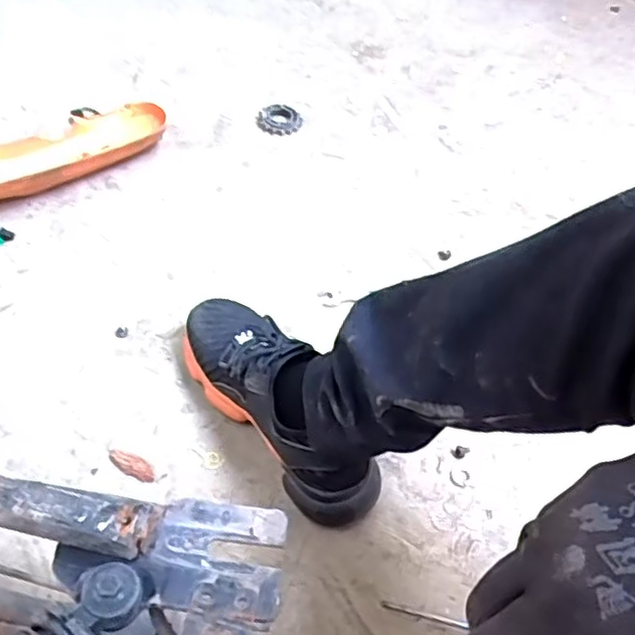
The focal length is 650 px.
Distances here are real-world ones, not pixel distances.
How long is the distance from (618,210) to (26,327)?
63.3 cm

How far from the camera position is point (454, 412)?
0.434 metres

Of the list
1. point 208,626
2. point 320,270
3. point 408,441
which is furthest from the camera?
point 320,270

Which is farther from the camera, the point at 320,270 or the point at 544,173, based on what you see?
the point at 544,173

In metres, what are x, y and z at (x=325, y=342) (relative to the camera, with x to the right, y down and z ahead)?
(0.009, 0.029, 0.747)

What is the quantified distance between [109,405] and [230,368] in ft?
0.506

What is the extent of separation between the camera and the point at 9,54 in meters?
1.038

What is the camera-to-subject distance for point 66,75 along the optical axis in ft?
3.317

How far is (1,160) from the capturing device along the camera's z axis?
0.887 metres

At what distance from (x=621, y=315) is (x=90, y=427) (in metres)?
0.520

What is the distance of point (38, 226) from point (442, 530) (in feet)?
1.987

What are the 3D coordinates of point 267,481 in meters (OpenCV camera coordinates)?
(-0.049, 0.159, 0.629)

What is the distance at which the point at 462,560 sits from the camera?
59.8 centimetres

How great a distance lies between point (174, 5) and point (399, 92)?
0.466 metres

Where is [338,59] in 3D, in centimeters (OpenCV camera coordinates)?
(3.6, -44.1, 111.1)

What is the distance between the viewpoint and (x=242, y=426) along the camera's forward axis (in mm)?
661

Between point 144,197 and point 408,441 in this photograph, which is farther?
point 144,197

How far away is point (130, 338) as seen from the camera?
28.54 inches

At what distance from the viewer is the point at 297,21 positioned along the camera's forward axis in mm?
1150

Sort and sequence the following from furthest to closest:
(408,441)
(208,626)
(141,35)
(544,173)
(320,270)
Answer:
(141,35)
(544,173)
(320,270)
(408,441)
(208,626)

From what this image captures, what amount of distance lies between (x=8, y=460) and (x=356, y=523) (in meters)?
0.343

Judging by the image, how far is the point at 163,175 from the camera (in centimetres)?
91.1

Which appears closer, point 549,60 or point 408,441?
point 408,441
